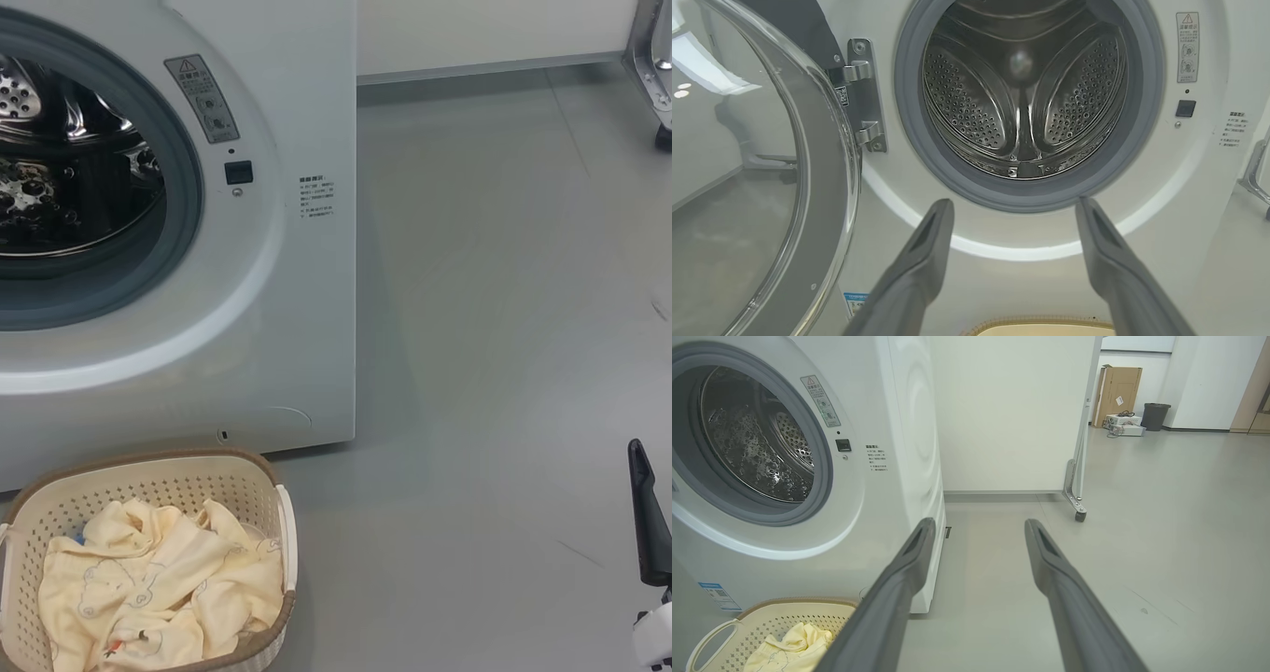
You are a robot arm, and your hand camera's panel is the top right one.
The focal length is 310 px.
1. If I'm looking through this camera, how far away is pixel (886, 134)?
42 cm
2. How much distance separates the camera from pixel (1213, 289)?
66 cm
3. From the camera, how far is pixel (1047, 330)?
46 cm
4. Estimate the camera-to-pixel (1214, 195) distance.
38 cm
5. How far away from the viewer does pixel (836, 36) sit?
36 cm
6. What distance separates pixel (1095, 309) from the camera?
49 cm
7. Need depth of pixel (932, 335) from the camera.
57 cm
